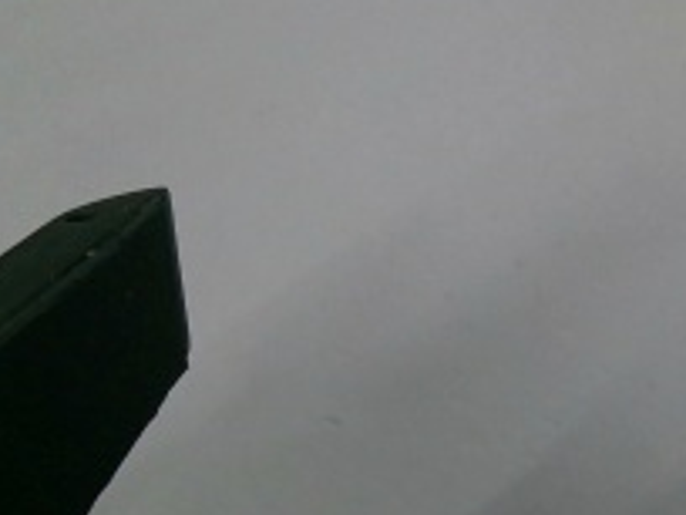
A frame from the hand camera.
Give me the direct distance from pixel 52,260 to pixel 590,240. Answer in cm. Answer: 11.5 cm
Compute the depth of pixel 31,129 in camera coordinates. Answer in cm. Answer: 22.5 cm
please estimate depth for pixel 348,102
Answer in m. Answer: 0.198 m
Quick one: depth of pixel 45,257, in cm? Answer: 8.2 cm
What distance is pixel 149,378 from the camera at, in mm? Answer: 92 mm
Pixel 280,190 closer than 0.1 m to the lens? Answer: no
